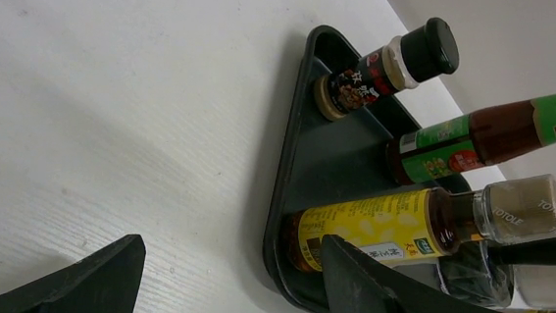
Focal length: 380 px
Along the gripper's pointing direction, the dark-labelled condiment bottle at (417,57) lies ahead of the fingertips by 163 millimeters.
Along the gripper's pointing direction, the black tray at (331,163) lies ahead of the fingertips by 150 millimeters.
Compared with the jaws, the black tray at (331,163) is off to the right.
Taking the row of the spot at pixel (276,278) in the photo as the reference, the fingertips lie above it.
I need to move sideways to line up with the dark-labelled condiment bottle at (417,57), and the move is 127 millimeters right.
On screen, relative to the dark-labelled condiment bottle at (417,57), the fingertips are lower.
